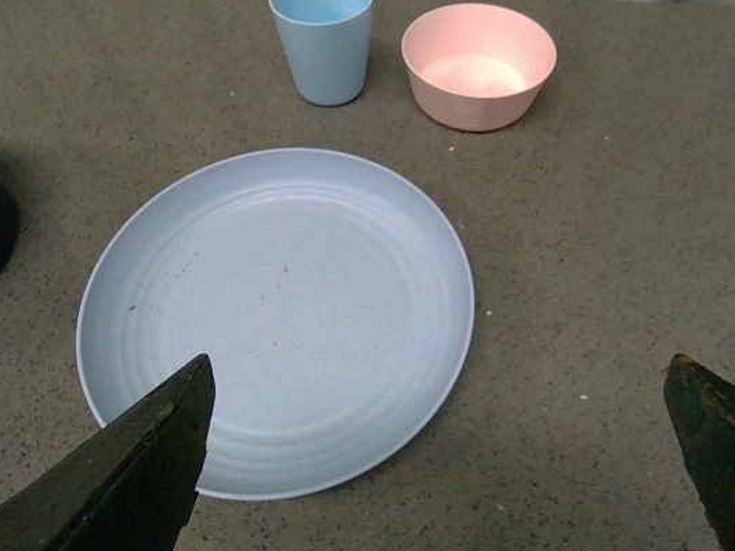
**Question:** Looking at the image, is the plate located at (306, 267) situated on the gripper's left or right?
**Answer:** left

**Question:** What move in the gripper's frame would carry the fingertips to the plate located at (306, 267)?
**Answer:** left: 5.7 centimeters, down: 11.9 centimeters, forward: 22.3 centimeters

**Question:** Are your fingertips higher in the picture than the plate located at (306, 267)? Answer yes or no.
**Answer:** no

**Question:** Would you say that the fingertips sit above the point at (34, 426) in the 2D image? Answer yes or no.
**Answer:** yes

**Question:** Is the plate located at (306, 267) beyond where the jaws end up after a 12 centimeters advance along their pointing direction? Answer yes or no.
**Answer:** yes

